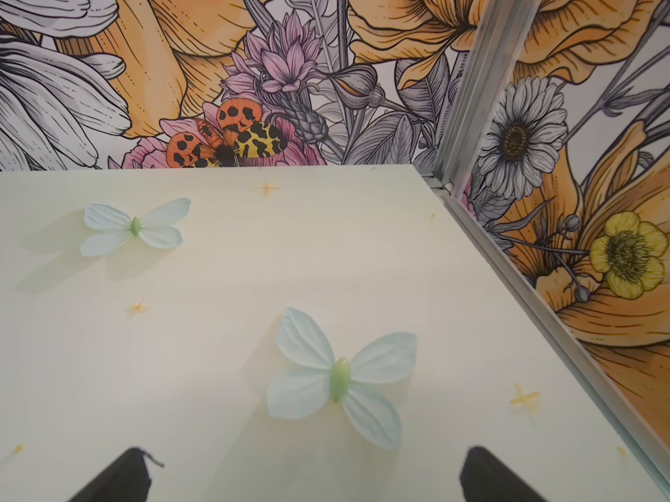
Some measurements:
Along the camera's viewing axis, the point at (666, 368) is 10 inches out.
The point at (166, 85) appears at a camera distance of 14 inches.
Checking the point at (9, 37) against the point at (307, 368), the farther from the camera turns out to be the point at (9, 37).
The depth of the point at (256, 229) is 13 inches.
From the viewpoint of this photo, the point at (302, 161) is 18 inches away.
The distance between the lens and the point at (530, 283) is 15 inches.
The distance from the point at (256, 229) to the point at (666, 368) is 14 inches.
